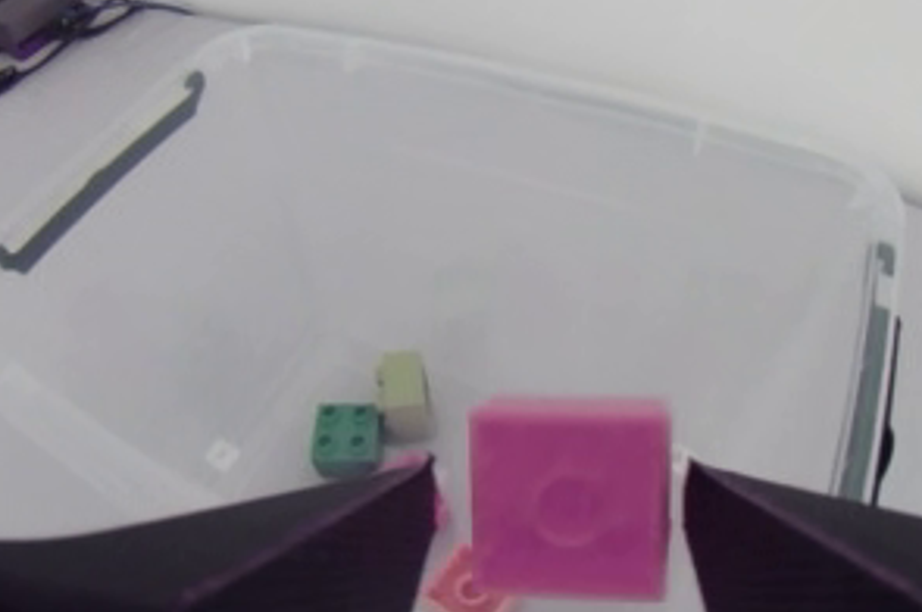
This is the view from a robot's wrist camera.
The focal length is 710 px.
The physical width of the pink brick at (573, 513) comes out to 3.5 cm.
